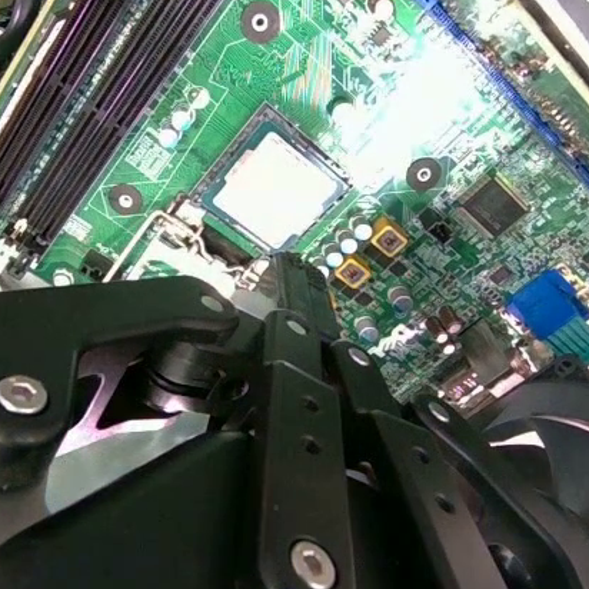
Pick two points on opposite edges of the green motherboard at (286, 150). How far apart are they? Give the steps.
Actual span ≈ 15.4 cm
Edges: (195, 35), (448, 356)
Span in the image = √((448 − 195)² + (356 − 35)²) = 409 px
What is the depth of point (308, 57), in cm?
17.7
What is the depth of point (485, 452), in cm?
11.4
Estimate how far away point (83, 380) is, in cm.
9.9
